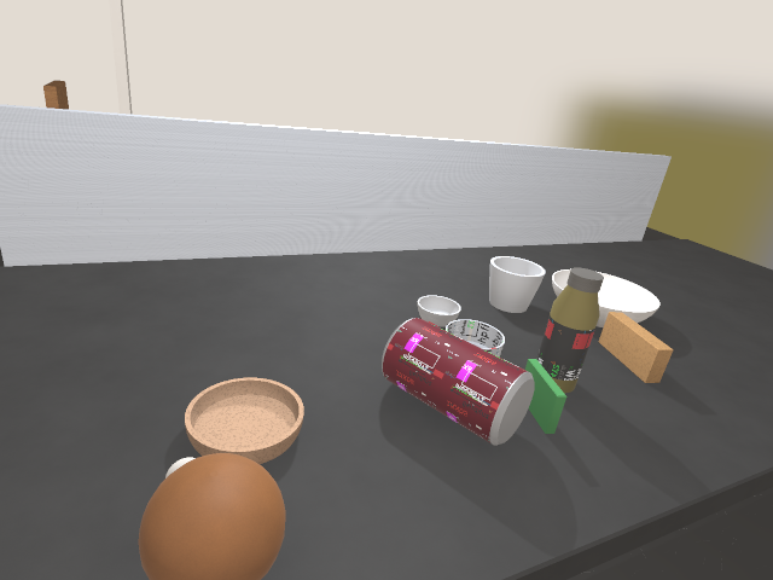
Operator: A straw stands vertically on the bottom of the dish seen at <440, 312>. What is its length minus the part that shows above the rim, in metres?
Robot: 0.015
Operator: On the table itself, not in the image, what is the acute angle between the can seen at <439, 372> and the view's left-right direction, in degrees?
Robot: 41
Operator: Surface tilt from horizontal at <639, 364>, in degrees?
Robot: 90
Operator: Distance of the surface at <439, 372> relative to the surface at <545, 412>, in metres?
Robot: 0.106
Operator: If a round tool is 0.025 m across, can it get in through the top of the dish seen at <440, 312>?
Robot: yep
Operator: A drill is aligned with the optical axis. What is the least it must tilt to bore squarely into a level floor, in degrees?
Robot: 66
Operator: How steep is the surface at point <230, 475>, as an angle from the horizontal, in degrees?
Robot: 11
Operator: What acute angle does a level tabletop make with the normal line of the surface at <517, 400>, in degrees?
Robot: 1
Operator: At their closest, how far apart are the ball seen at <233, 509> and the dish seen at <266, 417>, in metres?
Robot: 0.041
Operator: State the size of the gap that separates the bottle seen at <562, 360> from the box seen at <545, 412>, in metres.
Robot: 0.026
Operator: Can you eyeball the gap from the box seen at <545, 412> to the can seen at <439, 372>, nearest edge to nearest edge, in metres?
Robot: 0.016
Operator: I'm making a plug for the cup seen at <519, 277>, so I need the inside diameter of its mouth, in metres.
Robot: 0.064
